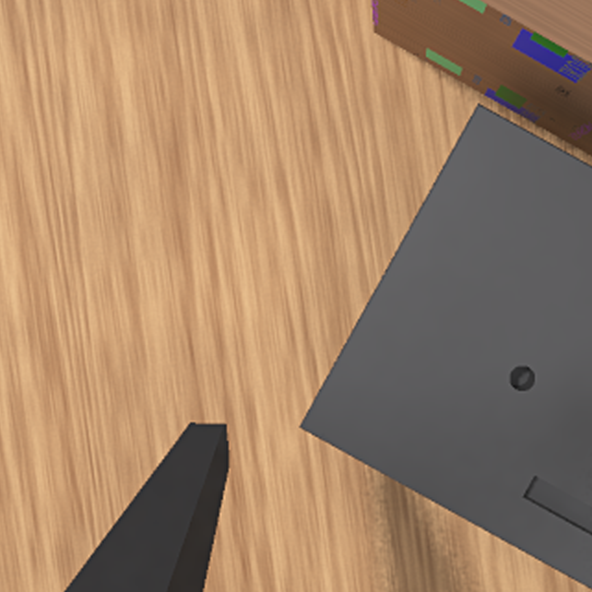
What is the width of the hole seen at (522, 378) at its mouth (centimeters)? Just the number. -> 0.6
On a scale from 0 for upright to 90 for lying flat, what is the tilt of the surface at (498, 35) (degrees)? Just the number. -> 0
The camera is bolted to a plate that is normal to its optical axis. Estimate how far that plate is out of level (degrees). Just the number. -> 6
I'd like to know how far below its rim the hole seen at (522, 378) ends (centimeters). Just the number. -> 0.9
